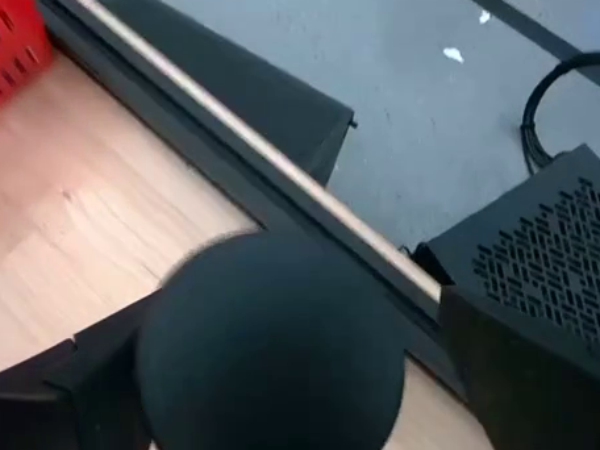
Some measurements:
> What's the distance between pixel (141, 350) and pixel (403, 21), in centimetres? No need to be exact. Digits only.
139
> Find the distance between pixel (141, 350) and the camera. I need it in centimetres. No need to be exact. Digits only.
7
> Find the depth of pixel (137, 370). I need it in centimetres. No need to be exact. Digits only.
7
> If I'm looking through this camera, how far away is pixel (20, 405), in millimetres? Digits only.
46
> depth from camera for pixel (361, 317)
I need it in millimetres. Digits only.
72
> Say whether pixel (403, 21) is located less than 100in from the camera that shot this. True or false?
True
